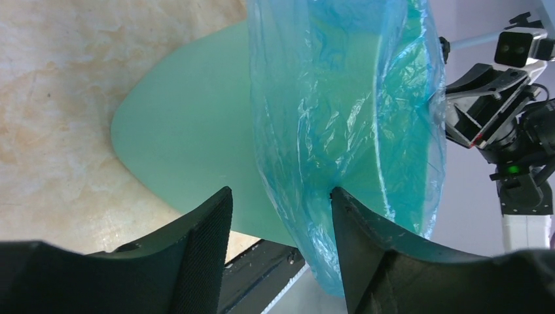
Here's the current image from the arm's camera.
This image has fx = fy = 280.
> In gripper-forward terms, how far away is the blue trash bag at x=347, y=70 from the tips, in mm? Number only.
40
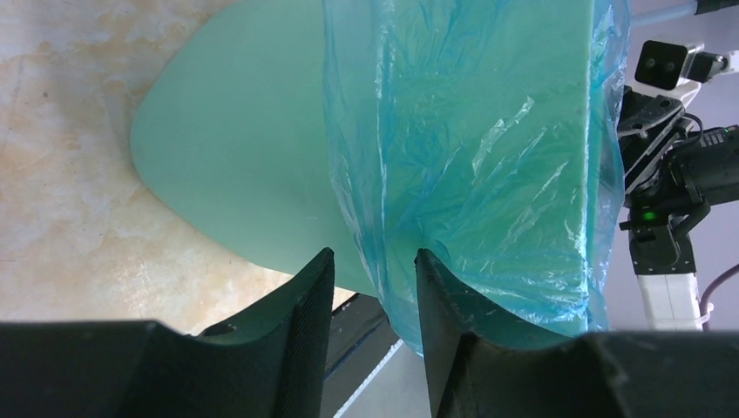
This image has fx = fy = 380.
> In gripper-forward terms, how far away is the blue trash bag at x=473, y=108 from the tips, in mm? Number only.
25
